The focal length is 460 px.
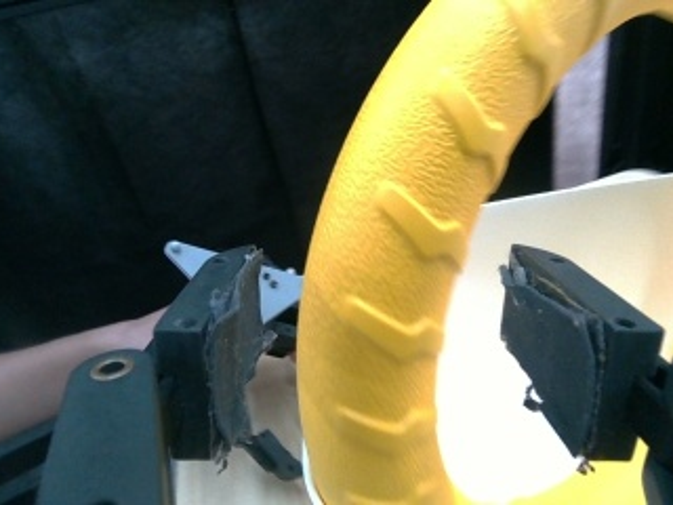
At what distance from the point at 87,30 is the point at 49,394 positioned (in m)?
0.87

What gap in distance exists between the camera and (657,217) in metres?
0.26

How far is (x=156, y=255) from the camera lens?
121.7 centimetres

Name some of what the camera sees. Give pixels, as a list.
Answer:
- ring (394,306)

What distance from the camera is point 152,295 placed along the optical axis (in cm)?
126.9

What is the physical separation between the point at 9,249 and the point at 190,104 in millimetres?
583

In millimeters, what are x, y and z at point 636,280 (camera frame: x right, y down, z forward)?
(184, 17, 276)

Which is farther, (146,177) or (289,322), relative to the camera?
(146,177)

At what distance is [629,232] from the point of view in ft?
0.87

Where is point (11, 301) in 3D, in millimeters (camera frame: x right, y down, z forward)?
(-857, 131, 1212)

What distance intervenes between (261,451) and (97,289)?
111.9cm

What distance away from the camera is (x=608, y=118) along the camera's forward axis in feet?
4.32

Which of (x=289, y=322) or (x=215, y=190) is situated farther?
(x=215, y=190)

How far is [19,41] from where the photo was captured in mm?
933

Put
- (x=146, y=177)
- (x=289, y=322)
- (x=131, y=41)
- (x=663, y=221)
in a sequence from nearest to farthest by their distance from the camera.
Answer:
1. (x=663, y=221)
2. (x=289, y=322)
3. (x=131, y=41)
4. (x=146, y=177)

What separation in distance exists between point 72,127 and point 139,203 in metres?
0.22

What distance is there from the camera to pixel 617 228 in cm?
26.5

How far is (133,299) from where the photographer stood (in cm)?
126.5
